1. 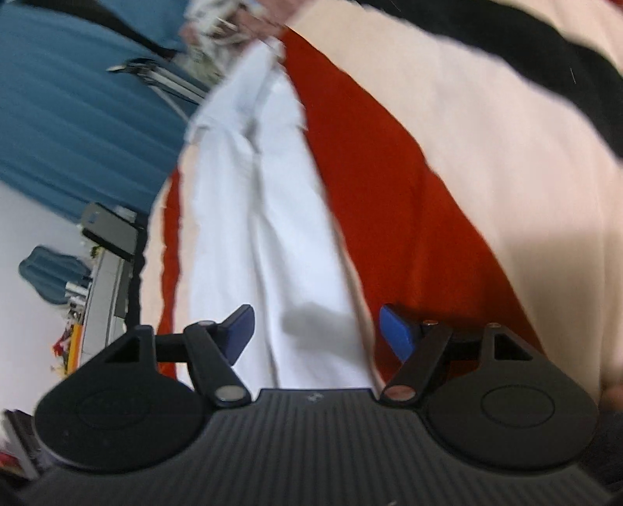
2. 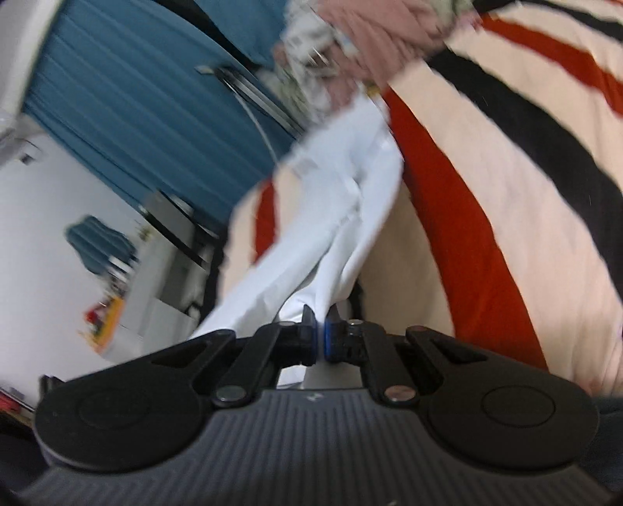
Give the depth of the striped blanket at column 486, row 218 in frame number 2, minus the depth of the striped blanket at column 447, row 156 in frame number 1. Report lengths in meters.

0.142 m

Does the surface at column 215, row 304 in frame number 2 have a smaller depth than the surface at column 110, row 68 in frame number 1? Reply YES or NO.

YES

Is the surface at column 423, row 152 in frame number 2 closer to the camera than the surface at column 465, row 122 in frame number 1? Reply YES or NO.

NO

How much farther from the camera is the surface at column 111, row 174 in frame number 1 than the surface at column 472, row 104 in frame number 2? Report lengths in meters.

1.023 m

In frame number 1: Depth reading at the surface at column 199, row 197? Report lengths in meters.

0.442 m

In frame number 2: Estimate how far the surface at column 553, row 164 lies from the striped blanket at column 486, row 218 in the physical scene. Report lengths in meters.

0.135 m

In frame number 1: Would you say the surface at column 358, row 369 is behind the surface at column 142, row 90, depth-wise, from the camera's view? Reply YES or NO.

NO

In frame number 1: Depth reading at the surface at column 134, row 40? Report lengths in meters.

1.023 m

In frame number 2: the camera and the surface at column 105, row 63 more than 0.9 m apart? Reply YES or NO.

YES

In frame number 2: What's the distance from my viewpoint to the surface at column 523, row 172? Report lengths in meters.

0.324 m

